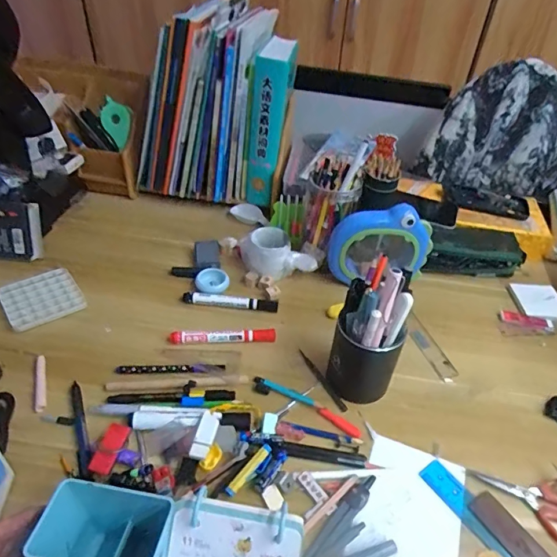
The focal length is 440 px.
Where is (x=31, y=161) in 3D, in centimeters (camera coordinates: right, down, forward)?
(-43.6, -20.5, 80.4)

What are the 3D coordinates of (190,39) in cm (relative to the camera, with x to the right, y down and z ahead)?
(-13.6, -37.0, 69.9)

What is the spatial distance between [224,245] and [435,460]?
463 millimetres

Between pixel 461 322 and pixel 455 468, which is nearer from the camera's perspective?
pixel 455 468

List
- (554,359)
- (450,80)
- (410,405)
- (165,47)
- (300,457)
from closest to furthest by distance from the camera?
(300,457) → (410,405) → (554,359) → (165,47) → (450,80)

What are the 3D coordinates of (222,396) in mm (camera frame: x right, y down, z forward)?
(-67, 143, 526)

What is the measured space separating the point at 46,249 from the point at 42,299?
13.2 centimetres

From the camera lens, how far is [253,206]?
0.838 m

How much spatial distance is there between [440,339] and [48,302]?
1.836ft

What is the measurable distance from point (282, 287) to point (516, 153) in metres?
0.554

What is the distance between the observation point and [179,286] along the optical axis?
0.695 meters

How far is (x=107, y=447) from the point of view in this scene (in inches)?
17.59

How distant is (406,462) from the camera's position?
466 mm

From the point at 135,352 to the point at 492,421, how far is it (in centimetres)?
45.9

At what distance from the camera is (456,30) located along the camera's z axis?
1.224 metres

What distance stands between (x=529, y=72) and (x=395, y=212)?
0.421 m

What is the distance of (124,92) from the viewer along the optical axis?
0.951 m

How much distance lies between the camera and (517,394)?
21.52 inches

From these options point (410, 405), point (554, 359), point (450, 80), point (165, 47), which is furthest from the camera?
point (450, 80)

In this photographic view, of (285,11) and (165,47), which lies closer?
(165,47)

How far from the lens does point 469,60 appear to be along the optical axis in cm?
127.3

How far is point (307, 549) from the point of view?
397 mm

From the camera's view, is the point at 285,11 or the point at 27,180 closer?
the point at 27,180
